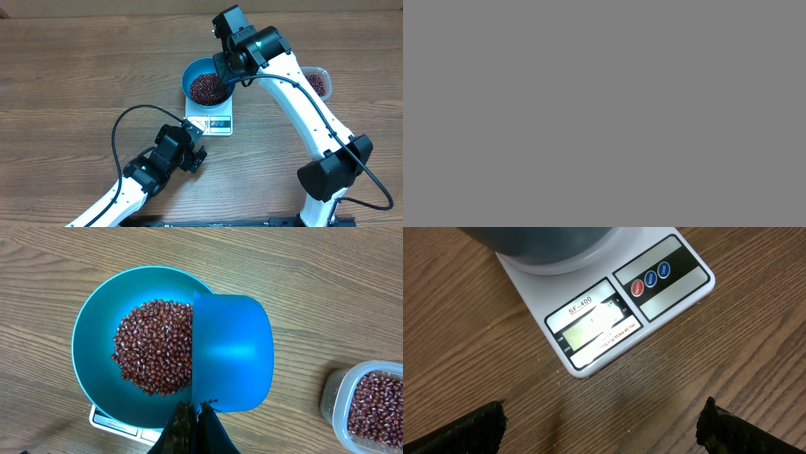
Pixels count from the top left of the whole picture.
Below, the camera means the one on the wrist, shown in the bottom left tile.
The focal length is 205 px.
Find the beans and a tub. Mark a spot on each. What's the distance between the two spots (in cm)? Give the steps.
Beans: pixel (154, 347), depth ≈ 24.9 cm
Tub: pixel (365, 409), depth ≈ 28.7 cm
Difference across the image ≈ 30.4 cm
Depth difference = 28.7 - 24.9 = 3.8 cm
Total distance = √(difference across the image² + depth difference²) = √(30.4² + 3.8²) = 30.6 cm
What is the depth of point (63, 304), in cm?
30.8
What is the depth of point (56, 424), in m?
0.306
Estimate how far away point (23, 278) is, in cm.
30.8
